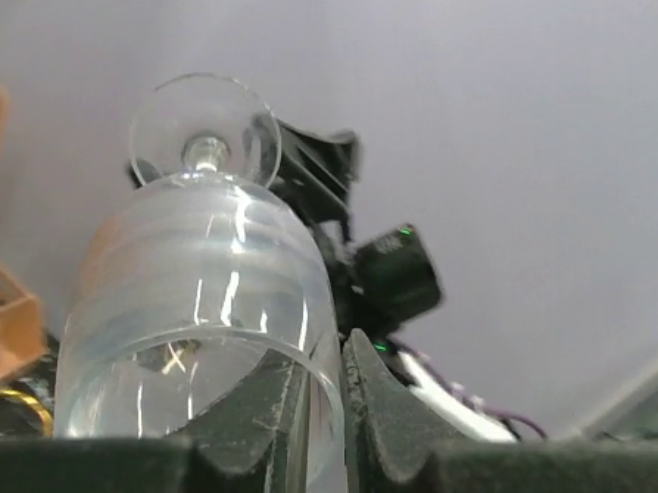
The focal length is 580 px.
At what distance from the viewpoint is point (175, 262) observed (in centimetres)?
14.5

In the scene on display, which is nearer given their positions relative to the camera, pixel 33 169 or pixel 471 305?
pixel 471 305

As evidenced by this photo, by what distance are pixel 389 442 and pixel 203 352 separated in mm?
85

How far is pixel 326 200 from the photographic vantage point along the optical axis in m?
0.357

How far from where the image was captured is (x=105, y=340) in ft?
0.438

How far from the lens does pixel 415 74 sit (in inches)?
29.71

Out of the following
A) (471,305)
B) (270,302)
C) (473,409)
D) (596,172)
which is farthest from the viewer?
(471,305)

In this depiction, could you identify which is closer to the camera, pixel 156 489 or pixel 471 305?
pixel 156 489

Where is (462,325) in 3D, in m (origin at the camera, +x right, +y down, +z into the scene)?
(0.189, 0.113, 0.812)

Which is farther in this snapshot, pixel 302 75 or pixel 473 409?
pixel 302 75

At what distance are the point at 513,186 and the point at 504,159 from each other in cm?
3.7

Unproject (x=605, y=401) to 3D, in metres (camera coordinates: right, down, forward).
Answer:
(0.397, 0.222, 0.813)

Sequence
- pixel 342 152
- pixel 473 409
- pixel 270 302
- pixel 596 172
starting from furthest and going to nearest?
pixel 596 172 > pixel 473 409 > pixel 342 152 > pixel 270 302

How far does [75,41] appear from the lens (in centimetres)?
83.2

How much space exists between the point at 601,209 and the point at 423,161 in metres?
0.243

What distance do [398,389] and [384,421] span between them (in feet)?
0.052

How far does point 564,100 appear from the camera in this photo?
73.4 centimetres

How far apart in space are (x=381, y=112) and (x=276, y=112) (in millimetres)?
144

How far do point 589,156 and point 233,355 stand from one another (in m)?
0.711

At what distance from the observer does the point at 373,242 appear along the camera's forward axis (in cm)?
45.7

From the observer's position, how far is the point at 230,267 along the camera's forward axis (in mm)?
144

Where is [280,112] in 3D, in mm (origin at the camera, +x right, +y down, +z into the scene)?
(-66, -181, 791)

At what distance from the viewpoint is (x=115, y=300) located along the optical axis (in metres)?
0.141
